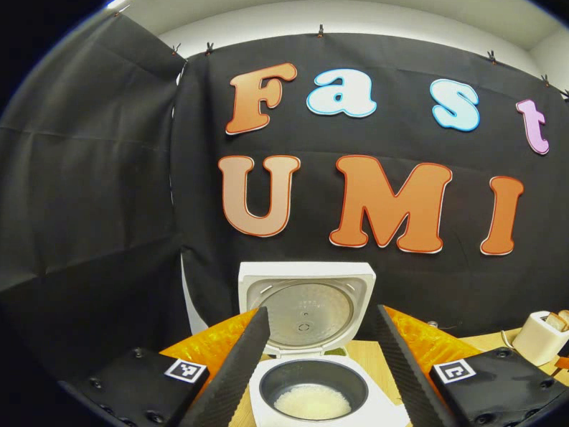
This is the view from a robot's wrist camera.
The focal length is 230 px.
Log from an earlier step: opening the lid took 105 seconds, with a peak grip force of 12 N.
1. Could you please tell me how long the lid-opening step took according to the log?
The lid-opening step took 105 seconds.
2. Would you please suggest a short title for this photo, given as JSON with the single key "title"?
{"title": "Fast UMI Letters Above an Open Rice Cooker"}
3. When you look at this picture and think about how far things are from the camera, which would you say is nearer, the point at x=447, y=120 or the point at x=169, y=316?
The point at x=447, y=120
4. How far does the point at x=169, y=316 sit from the dark round inner pot located at x=313, y=387?
712 mm
5. In three-dimensional space, how far apart are the point at x=447, y=120 and the point at x=189, y=229?
1051 mm
6. Which of the point at x=325, y=254 and the dark round inner pot located at x=313, y=387 is at the greater distance from the camera?
The point at x=325, y=254
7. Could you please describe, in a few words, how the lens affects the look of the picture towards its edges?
Curved fisheye distortion, dark corners
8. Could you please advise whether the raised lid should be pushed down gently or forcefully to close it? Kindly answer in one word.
Gently
